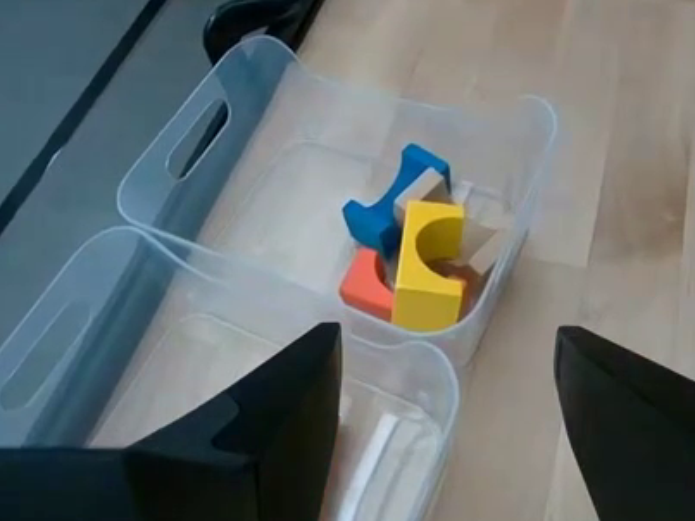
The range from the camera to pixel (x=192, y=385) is 317 mm.
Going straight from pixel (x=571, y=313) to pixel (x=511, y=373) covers 48 mm.
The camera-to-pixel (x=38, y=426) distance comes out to 286 mm.
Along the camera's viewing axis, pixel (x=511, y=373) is 283 mm out.
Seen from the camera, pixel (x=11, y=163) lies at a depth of 1723 mm.
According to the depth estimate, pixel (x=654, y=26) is 382 mm from the camera.
